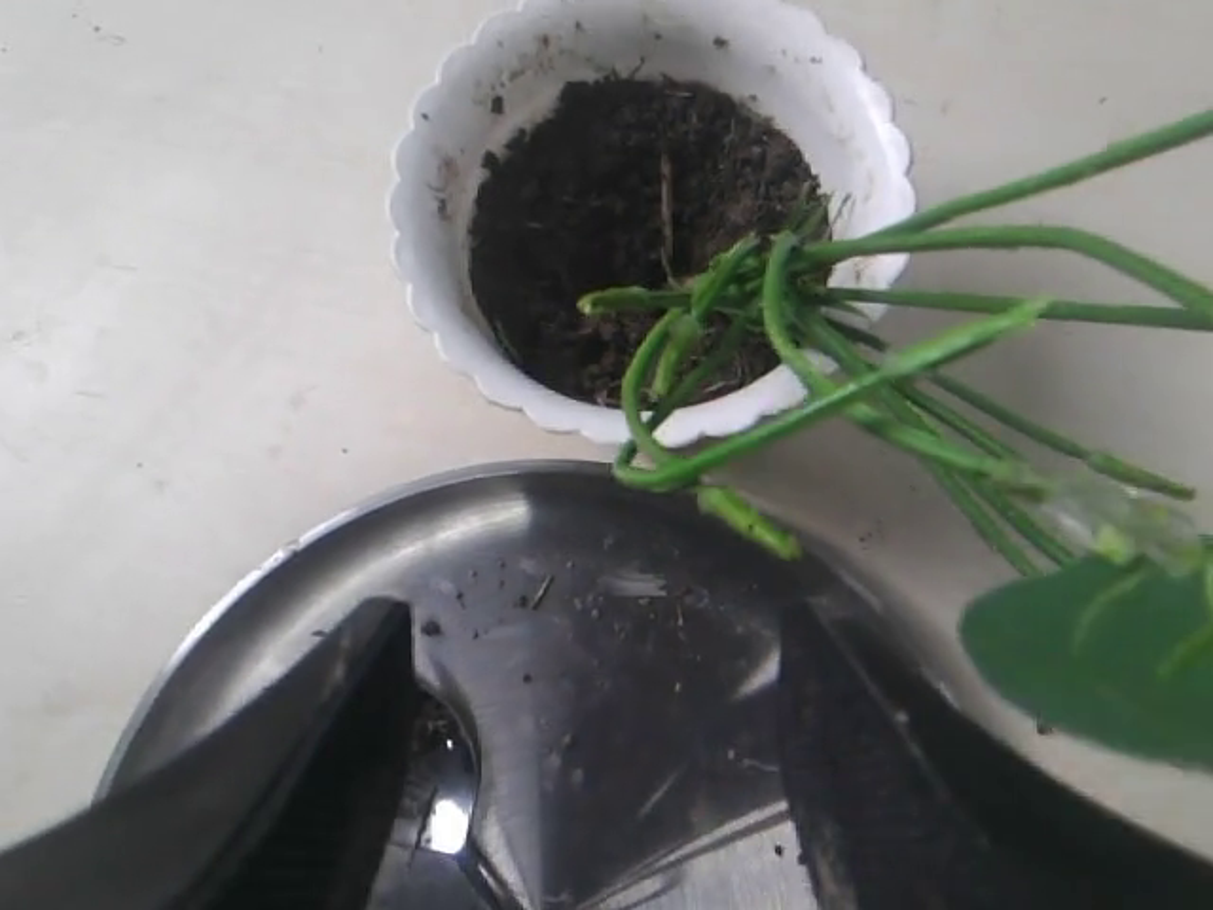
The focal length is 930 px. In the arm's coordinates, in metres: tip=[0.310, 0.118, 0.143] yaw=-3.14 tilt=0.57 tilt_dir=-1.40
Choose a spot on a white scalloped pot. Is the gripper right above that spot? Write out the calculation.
White scalloped pot: pixel (433, 211)
Spot straight below the gripper: (642, 635)
Error right in the picture ≈ -0.048 m
Error up in the picture ≈ 0.097 m
Picture right, in the arm's axes = (cos(yaw), sin(yaw)) = (cos(-3.14), sin(-3.14)) = (-1.000, -0.002)
Picture up, in the arm's axes = (-sin(yaw), cos(yaw)) = (0.002, -1.000)
Move = error right × picture right + error up × picture up = -0.048 × (-1.000, -0.002) + 0.097 × (0.002, -1.000) = (0.048, -0.097) m
Target = tip + move = (0.310, 0.118) + (0.048, -0.097) = (0.358, 0.021) m
Distance to move = √(0.048² + (-0.097)²) = 0.108 m
Lined up (within 0.02 m)? 0.108 ≥ 0.02, so no
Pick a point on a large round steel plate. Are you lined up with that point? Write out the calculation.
Large round steel plate: pixel (626, 550)
Spot straight below the gripper: (642, 635)
Error right in the picture ≈ -0.005 m
Error up in the picture ≈ 0.023 m
Picture right, in the arm's axes = (cos(yaw), sin(yaw)) = (cos(-3.14), sin(-3.14)) = (-1.000, -0.002)
Picture up, in the arm's axes = (-sin(yaw), cos(yaw)) = (0.002, -1.000)
Move = error right × picture right + error up × picture up = -0.005 × (-1.000, -0.002) + 0.023 × (0.002, -1.000) = (0.005, -0.023) m
Target = tip + move = (0.310, 0.118) + (0.005, -0.023) = (0.315, 0.095) m
Distance to move = √(0.005² + (-0.023)²) = 0.024 m
Lined up (within 0.02 m)? 0.024 ≥ 0.02, so no
